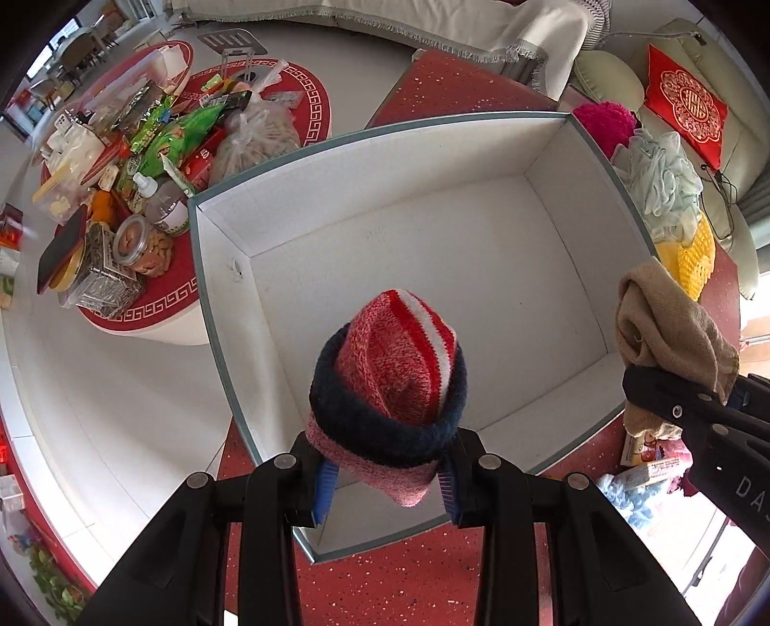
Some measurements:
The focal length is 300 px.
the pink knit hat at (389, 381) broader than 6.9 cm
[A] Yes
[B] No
B
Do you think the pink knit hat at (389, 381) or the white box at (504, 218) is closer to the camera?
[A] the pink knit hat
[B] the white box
A
